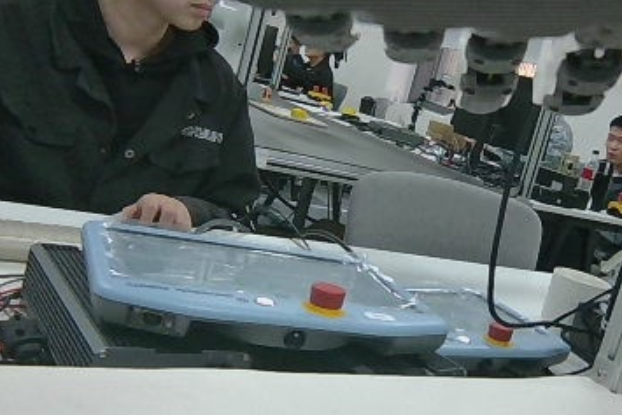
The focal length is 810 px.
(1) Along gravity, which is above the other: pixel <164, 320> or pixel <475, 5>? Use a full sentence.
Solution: Of pixel <164, 320> and pixel <475, 5>, pixel <475, 5> is higher.
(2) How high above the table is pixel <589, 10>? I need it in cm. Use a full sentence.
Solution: Measured up from the table, pixel <589, 10> is at 23.0 centimeters.
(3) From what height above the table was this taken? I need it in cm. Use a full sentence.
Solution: The lens's height over the table is 21.7 centimeters.
